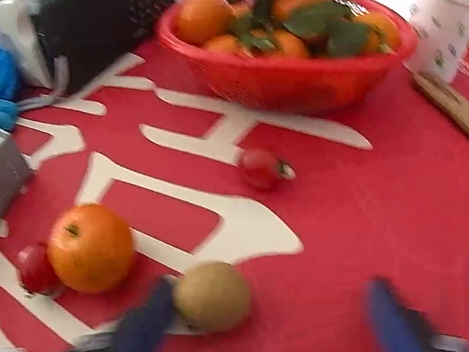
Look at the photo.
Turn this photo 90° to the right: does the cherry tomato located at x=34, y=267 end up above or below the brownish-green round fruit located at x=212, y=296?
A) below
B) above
B
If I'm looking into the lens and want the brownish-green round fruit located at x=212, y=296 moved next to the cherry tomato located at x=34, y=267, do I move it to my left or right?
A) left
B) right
B
